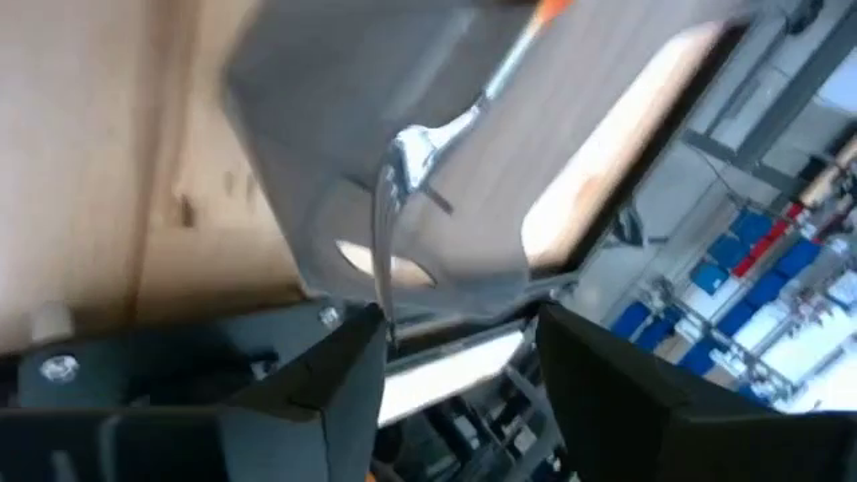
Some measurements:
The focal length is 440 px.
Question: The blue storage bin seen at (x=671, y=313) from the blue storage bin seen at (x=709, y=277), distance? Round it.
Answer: 48 cm

